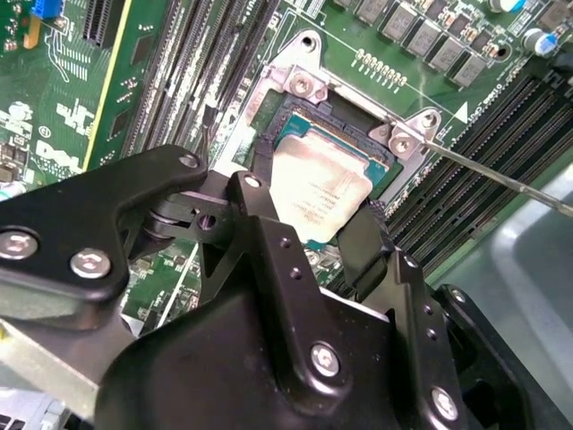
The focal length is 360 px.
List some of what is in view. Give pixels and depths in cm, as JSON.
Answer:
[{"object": "thin metal lever rod", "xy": [501, 177], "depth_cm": 10.0}, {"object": "cpu", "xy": [318, 184], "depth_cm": 14.5}]

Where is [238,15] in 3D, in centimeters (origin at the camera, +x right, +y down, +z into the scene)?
(-1.6, -6.9, 12.3)

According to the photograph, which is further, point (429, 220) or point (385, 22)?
point (429, 220)

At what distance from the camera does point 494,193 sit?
0.155m

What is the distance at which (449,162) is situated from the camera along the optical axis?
0.484 feet

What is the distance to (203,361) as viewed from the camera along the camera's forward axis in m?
0.058

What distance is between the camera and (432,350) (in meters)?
0.079

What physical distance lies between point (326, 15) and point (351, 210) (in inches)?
2.90

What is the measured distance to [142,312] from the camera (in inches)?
8.61

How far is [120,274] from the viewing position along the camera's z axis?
6.4 cm

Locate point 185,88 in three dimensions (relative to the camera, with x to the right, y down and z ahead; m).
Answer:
(-0.039, -0.049, 0.138)

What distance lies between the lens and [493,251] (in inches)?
6.51

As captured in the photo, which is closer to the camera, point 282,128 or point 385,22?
point 385,22

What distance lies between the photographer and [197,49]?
0.130 meters

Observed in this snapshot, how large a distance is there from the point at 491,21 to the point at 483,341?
10.5cm

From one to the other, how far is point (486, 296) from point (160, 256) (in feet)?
0.530

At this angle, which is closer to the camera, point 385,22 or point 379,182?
point 385,22
